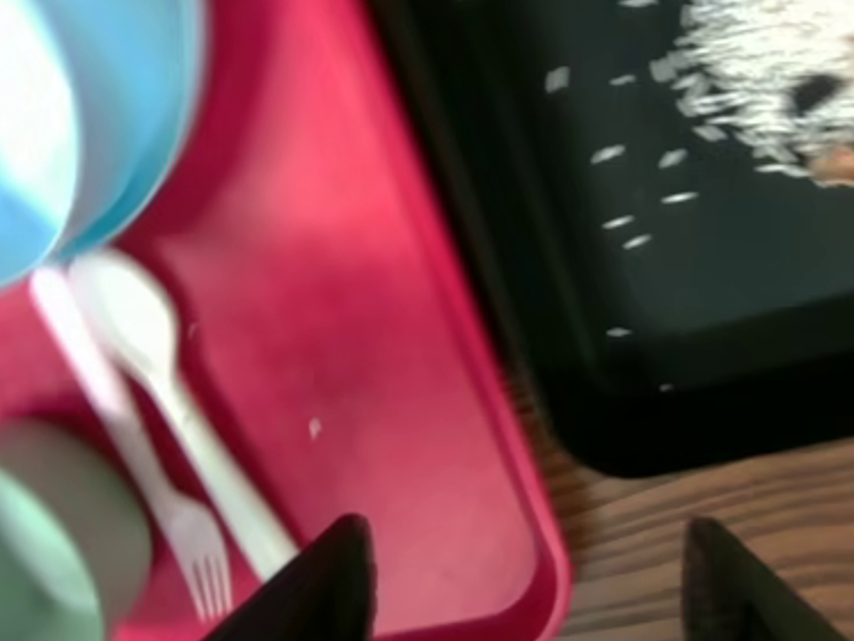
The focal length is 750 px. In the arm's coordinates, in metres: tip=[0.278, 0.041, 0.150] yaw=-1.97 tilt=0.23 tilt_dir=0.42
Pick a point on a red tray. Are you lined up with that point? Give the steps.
Red tray: pixel (291, 241)
Spot straight below the gripper: (610, 256)
Offset right in the picture ≈ -0.114 m
Offset up in the picture ≈ 0.000 m
Picture right, in the arm's axes = (cos(yaw), sin(yaw)) = (cos(-1.97), sin(-1.97)) = (-0.389, -0.921)
Picture up, in the arm's axes = (-sin(yaw), cos(yaw)) = (0.921, -0.389)
Move = offset right × picture right + offset up × picture up = -0.114 × (-0.389, -0.921) + 0.000 × (0.921, -0.389) = (0.044, 0.105) m
Target = tip + move = (0.278, 0.041) + (0.044, 0.105) = (0.322, 0.146) m
Distance to move = √(0.044² + 0.105²) = 0.114 m
Lined up (within 0.02 m)? 0.114 ≥ 0.02, so no
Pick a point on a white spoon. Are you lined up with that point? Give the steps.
White spoon: pixel (129, 310)
Spot straight below the gripper: (610, 256)
Offset right in the picture ≈ -0.178 m
Offset up in the picture ≈ -0.028 m
Picture right, in the arm's axes = (cos(yaw), sin(yaw)) = (cos(-1.97), sin(-1.97)) = (-0.389, -0.921)
Picture up, in the arm's axes = (-sin(yaw), cos(yaw)) = (0.921, -0.389)
Move = offset right × picture right + offset up × picture up = -0.178 × (-0.389, -0.921) + (-0.028) × (0.921, -0.389) = (0.043, 0.175) m
Target = tip + move = (0.278, 0.041) + (0.043, 0.175) = (0.321, 0.216) m
Distance to move = √(0.043² + 0.175²) = 0.180 m
Lined up (within 0.02 m)? 0.180 ≥ 0.02, so no
